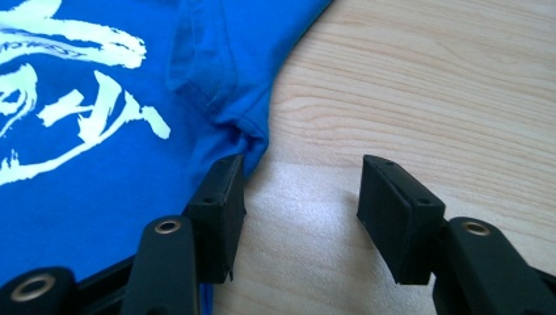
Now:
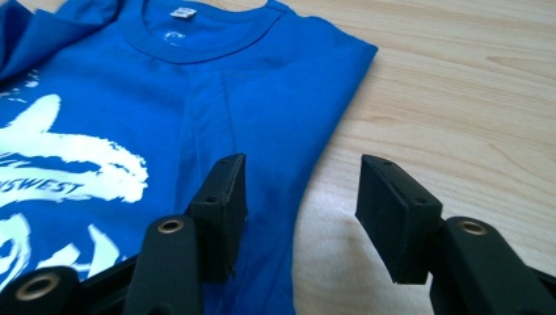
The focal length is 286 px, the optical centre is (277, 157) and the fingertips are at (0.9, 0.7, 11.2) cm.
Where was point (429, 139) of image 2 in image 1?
[389, 37]
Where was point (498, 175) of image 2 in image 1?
[443, 62]
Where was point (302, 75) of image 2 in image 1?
out of view
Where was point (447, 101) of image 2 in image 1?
[407, 14]
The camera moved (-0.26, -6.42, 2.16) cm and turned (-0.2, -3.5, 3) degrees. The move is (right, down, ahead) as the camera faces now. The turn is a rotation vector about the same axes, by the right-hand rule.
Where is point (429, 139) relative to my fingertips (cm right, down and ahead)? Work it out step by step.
Match in image 1: (389, 37)
Lens distortion: small
With the camera's turn undone = (389, 37) rotated by (0.2, 3.5, -3) degrees = (403, 26)
Parallax in y = 26 − 139 = -113 px
Pixels from centre = 26 − 157 = -131 px
Depth = (focal length × move down − pixels from centre × move ahead) ÷ parallax = (286 × (-6.42) − (-131) × 2.16) ÷ (-113) = (-1836.12 − (-282.96)) ÷ (-113) = -1553.16 ÷ (-113) = 13.7 cm
Right of the camera = (x − centre x) × depth ÷ focal length = (429 − 277) × 13.7 ÷ 286 = 7.3 cm
Down from the camera = (y − centre y) × depth ÷ focal length = (139 − 157) × 13.7 ÷ 286 = -0.9 cm
From the fingertips = (right, down, depth) − fingertips = (7.3, -0.9, 13.7) − (0.9, 0.7, 11.2) = (6.4, -1.6, 2.5) cm
If I closed now, would that point be between the fingertips? no
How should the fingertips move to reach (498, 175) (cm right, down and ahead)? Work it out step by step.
Match in image 1: (443, 62)
Lens distortion: small
With the camera's turn undone = (443, 62) rotated by (0.2, 3.5, -3) degrees = (462, 48)
Parallax in y = 48 − 175 = -127 px
Pixels from centre = 48 − 157 = -109 px
Depth = (focal length × move down − pixels from centre × move ahead) ÷ parallax = (286 × (-6.42) − (-109) × 2.16) ÷ (-127) = (-1836.12 − (-235.44)) ÷ (-127) = -1600.68 ÷ (-127) = 12.6 cm
Right of the camera ≈ 9.9 cm
Down from the camera ≈ 0.8 cm
From the fingertips = (right, down, depth) − fingertips = (9.9, 0.8, 12.6) − (0.9, 0.7, 11.2) = (9.0, 0.1, 1.4) cm
If I closed now, would that point be between the fingertips? no
